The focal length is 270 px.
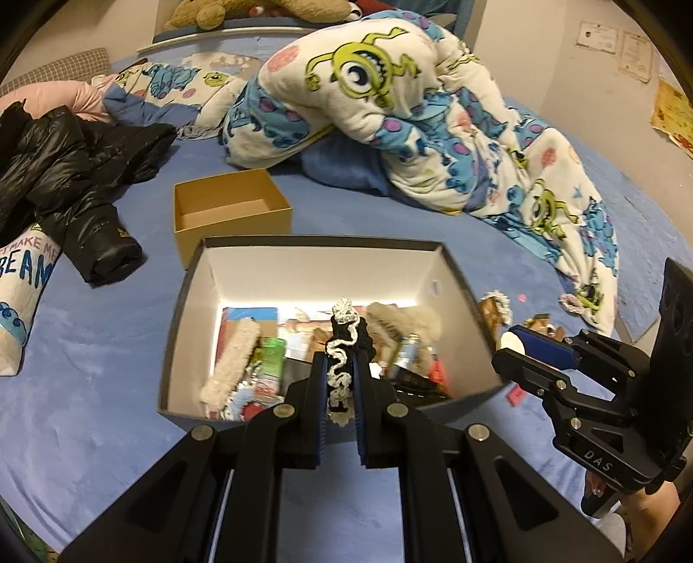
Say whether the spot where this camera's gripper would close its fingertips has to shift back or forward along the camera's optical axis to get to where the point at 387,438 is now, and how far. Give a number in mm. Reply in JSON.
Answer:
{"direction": "back", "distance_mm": 60}

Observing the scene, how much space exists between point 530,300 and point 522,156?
464mm

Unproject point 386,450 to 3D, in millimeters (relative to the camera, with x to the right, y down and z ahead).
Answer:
(13, 46, 66)

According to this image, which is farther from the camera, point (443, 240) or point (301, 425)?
point (443, 240)

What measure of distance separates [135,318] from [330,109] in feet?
1.620

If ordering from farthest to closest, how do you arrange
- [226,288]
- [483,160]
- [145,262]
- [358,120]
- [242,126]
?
[483,160] → [242,126] → [358,120] → [145,262] → [226,288]

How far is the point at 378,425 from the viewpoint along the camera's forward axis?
7.5cm

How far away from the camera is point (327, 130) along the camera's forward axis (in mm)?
547

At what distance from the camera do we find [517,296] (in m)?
0.465

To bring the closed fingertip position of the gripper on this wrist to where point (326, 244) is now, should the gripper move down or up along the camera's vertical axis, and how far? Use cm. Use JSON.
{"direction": "up", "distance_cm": 8.8}

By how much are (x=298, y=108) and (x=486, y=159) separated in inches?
18.84

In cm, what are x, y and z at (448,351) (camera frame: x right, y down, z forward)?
(13.8, 7.9, 31.5)

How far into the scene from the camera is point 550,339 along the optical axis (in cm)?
14.3

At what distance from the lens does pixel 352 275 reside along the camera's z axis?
35.1 cm

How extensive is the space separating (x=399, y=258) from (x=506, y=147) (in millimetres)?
634

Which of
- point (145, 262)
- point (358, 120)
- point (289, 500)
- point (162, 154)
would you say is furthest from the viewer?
point (162, 154)

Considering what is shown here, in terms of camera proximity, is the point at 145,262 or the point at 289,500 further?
the point at 145,262

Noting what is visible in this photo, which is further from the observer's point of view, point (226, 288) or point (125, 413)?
point (226, 288)

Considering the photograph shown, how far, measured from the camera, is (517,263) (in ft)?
1.780

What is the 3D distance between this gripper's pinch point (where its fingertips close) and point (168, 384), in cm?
14.6

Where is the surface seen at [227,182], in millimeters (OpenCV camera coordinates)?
(-227, -219, 475)

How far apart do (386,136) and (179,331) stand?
49.9 cm

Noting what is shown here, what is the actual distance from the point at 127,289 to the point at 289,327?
0.283 metres

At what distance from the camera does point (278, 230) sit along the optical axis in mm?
430

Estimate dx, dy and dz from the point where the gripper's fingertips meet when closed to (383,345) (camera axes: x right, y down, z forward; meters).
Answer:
(0.053, 0.032, 0.184)

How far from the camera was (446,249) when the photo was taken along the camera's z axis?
32.0 cm

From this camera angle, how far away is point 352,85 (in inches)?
15.26
